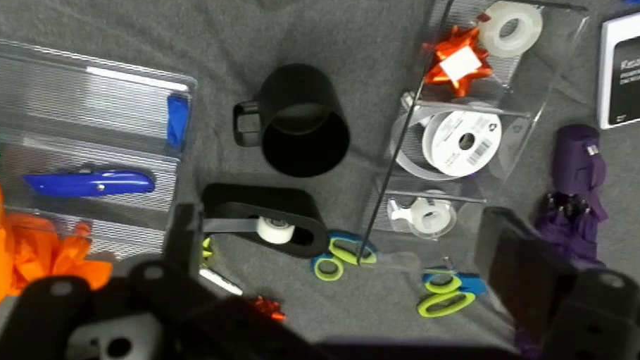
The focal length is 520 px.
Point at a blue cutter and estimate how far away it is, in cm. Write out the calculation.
Position in the image: (90, 183)
Opposite edges: (31, 187), (153, 180)
Apparent size = √((153 - 31)² + (187 - 180)²) = 122 px
True size ≈ 13.0 cm
Depth = focal length × true size / apparent size = 520 × 13.0 / 122 = 55.4 cm
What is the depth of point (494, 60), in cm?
53.0
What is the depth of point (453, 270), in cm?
70.3
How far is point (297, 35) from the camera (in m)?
0.520
